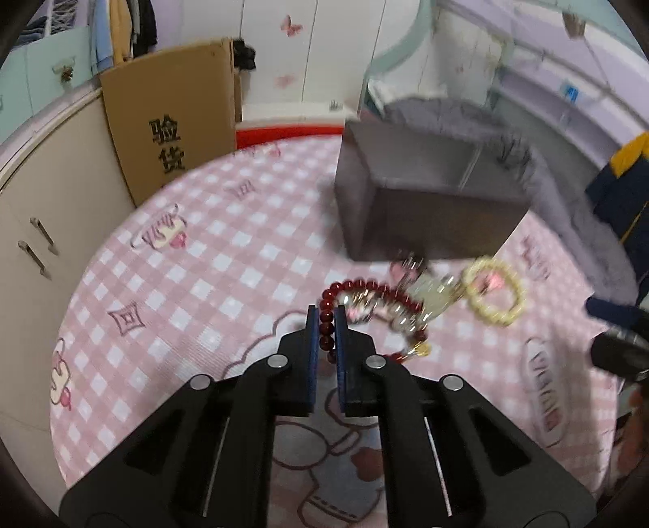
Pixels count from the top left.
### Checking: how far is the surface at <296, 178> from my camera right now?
approx. 22.8 cm

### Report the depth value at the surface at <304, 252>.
approx. 17.3 cm

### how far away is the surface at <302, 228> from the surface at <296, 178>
approx. 6.7 cm

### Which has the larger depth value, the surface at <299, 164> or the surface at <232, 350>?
the surface at <299, 164>

